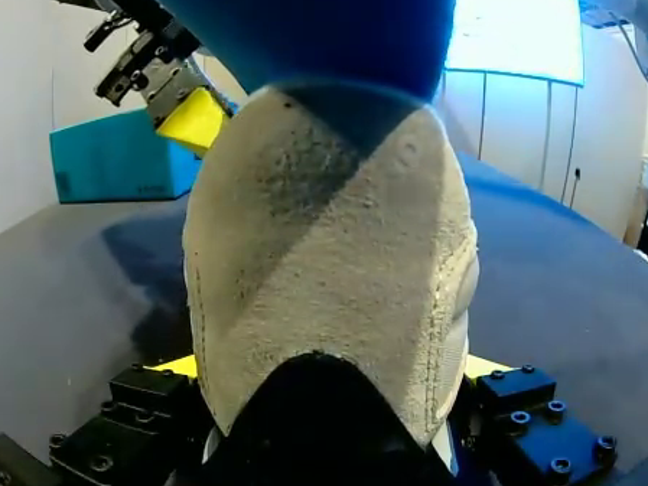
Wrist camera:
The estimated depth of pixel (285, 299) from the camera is six centimetres.
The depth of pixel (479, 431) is seven centimetres.
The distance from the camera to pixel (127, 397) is seven centimetres.
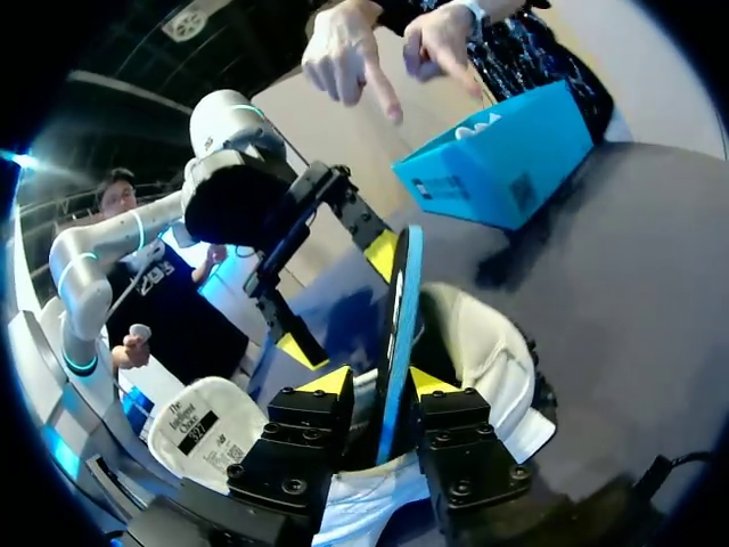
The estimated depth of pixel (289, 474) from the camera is five centimetres.
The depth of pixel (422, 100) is one hundred forty centimetres.
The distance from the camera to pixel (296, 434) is seven centimetres.
